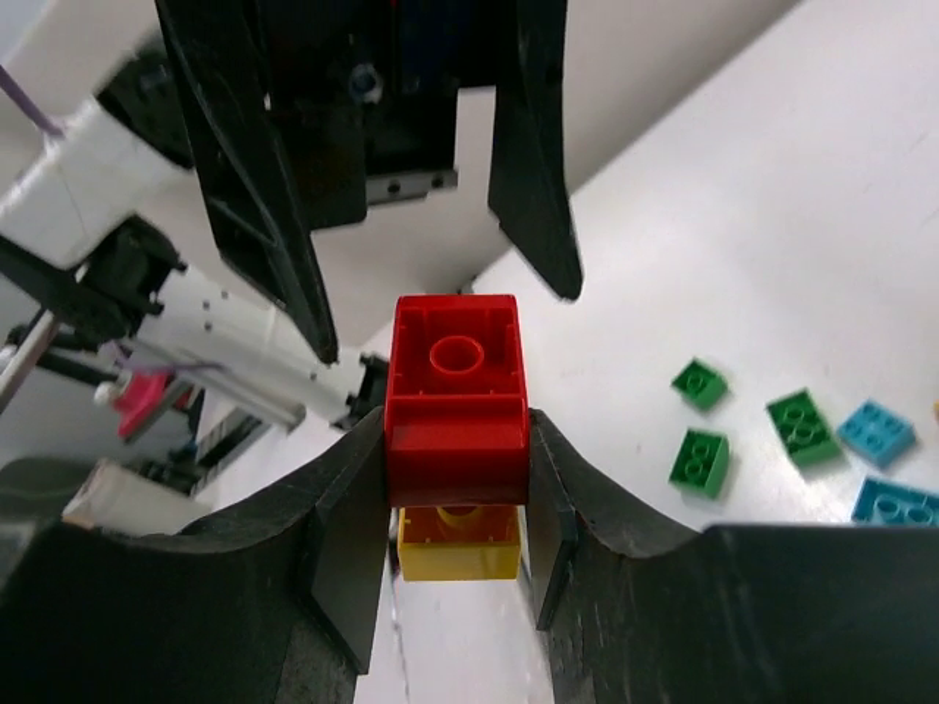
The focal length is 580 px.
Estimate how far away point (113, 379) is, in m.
1.459
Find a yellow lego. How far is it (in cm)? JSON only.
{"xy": [445, 543], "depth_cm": 14.9}
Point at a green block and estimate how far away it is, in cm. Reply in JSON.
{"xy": [702, 462], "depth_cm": 44.7}
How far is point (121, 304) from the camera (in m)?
0.453
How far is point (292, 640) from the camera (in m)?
0.070
